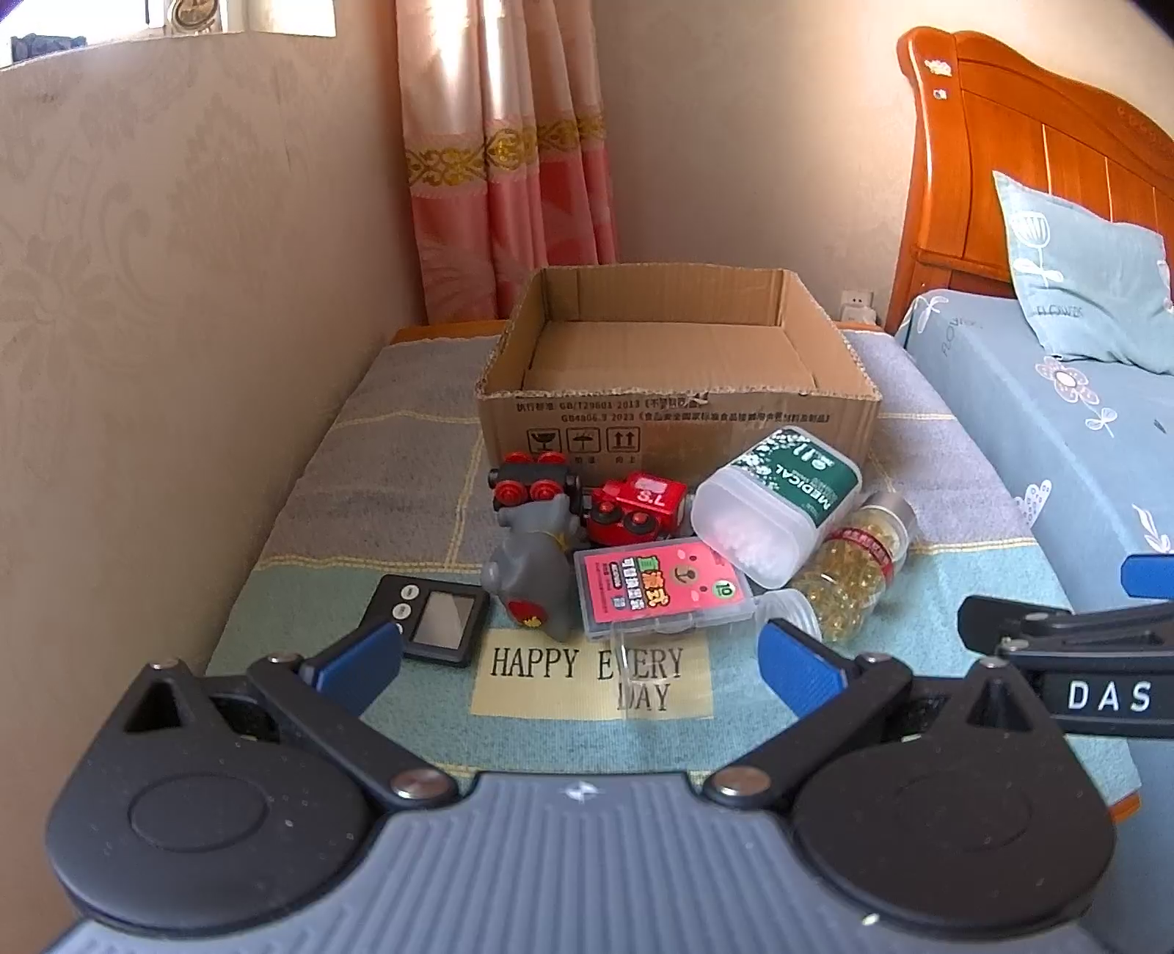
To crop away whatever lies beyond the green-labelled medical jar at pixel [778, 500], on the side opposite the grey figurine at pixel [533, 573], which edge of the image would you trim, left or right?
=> right
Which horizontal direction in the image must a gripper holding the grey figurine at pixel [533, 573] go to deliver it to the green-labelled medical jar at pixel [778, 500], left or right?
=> right
